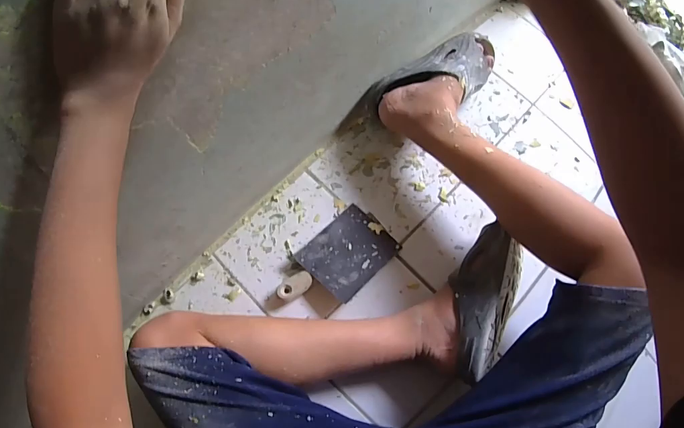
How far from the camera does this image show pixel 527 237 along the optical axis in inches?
21.15

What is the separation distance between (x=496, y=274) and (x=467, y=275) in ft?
0.145

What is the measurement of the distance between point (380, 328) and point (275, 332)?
0.147 metres

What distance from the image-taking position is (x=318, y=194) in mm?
700

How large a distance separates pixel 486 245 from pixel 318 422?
0.341 meters

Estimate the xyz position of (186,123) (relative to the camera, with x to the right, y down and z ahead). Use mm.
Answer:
(-166, -100, 417)

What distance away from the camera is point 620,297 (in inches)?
16.23

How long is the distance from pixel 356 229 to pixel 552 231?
0.310m

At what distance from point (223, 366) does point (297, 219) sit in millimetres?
283

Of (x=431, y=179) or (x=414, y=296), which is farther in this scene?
(x=431, y=179)

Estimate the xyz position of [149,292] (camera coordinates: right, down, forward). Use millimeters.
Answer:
(-312, 125, 613)

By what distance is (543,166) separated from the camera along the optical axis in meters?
0.721

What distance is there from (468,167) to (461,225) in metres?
0.126

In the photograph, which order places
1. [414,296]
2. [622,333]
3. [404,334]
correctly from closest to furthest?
[622,333]
[404,334]
[414,296]

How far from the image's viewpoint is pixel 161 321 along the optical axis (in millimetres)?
522

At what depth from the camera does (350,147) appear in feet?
2.387

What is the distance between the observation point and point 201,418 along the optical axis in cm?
44.8

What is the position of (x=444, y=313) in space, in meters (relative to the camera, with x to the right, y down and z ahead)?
(0.150, 0.142, 0.574)

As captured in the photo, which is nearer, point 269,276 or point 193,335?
point 193,335

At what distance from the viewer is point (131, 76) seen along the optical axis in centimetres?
25.5

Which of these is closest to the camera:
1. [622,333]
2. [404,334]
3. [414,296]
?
[622,333]

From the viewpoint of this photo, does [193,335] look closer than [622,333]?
No

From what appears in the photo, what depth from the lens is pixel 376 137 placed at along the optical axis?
0.734 meters
